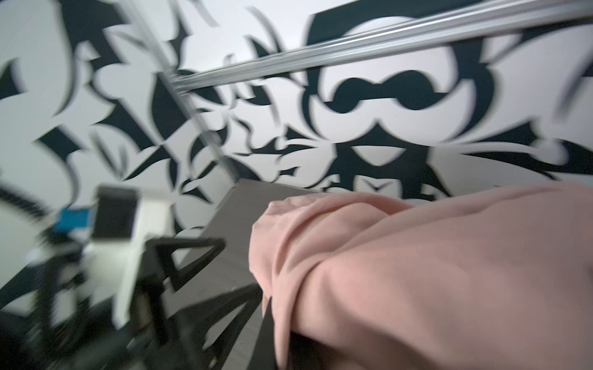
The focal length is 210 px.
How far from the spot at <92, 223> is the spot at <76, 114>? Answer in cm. 54.5 centimeters.
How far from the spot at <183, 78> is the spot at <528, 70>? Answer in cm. 76.7 centimeters.
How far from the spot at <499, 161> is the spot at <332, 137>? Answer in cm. 34.7 centimeters.
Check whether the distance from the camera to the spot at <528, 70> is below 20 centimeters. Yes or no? No.
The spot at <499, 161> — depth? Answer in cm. 41.7 centimeters.
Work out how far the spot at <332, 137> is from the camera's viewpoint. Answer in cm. 57.0 centimeters.
